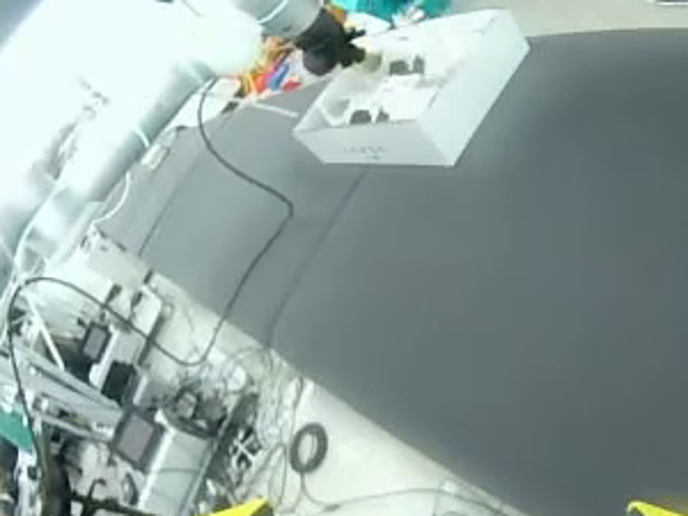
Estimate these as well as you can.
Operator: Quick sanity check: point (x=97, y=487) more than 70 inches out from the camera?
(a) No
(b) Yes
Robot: b
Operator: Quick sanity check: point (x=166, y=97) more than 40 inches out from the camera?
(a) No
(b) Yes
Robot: a
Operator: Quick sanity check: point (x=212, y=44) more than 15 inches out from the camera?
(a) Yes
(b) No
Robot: a
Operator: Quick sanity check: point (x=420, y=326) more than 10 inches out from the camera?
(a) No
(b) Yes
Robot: b
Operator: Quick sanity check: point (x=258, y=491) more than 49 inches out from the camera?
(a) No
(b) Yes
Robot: b
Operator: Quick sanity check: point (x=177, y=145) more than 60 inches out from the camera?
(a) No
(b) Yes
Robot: b
